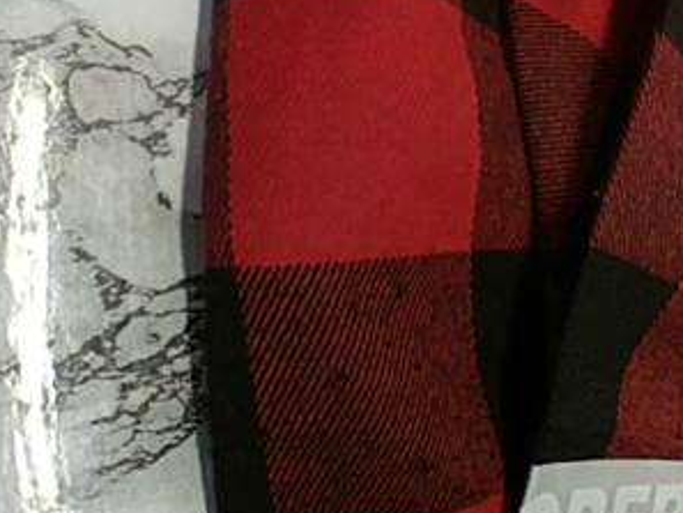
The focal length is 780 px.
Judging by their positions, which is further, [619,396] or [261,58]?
[619,396]

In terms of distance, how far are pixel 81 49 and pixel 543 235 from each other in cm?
7.5

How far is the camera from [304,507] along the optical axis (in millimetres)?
105

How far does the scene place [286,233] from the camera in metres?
0.100

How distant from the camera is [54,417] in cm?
9.8

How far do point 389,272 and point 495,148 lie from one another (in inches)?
1.02

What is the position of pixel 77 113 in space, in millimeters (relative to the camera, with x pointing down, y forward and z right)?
(-20, 103, -37)

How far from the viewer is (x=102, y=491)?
0.328ft

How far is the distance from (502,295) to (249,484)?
49 millimetres

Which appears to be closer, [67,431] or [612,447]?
[67,431]

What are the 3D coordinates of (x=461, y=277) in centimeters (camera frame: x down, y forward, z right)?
(0.3, 11.4, 1.8)

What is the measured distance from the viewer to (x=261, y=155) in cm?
10.0

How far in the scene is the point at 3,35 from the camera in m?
0.099

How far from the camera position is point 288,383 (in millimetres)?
100

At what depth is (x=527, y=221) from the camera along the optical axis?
12.0cm

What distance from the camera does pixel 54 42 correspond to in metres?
0.102

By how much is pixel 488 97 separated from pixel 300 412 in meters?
0.054

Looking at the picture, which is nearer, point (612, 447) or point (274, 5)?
point (274, 5)

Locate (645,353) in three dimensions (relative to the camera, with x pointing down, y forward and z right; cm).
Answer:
(1.6, 12.5, 5.2)

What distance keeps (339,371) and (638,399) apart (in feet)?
0.199

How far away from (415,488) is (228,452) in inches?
1.06
